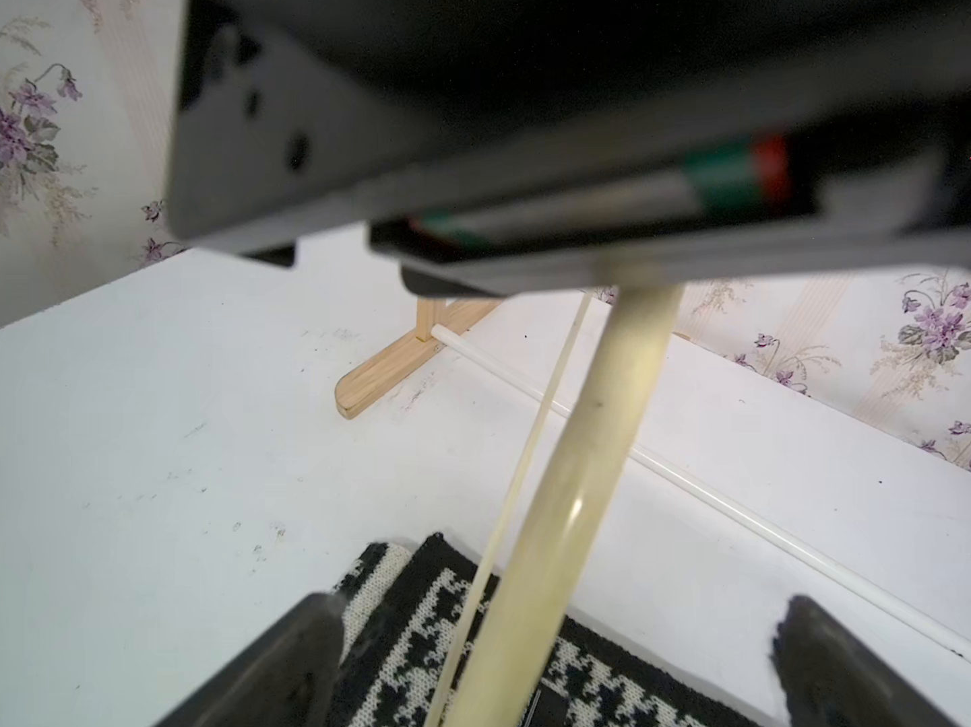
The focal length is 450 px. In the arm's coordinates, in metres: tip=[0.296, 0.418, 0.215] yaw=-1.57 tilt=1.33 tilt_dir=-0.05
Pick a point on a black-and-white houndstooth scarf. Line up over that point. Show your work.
Black-and-white houndstooth scarf: pixel (637, 719)
Spot straight below the gripper: (552, 620)
Offset right in the image ≈ 0.086 m
Offset up in the image ≈ 0.030 m, after correcting for the viewing angle (in raw pixels, the point is below the landing spot)
Image right, in the arm's axes = (cos(yaw), sin(yaw)) = (cos(-1.57), sin(-1.57)) = (0.001, -1.000)
Image up, in the arm's axes = (-sin(yaw), cos(yaw)) = (1.000, 0.001)
Move = offset right · image right + offset up · image up = 0.086 · (0.001, -1.000) + 0.030 · (1.000, 0.001) = (0.030, -0.086) m
Goal = tip + move = (0.296, 0.418) + (0.030, -0.086) = (0.326, 0.332) m
Distance to move = √(0.030² + (-0.086)²) = 0.091 m
Lined up before the move (within 0.02 m)? 0.091 ≥ 0.02, so no
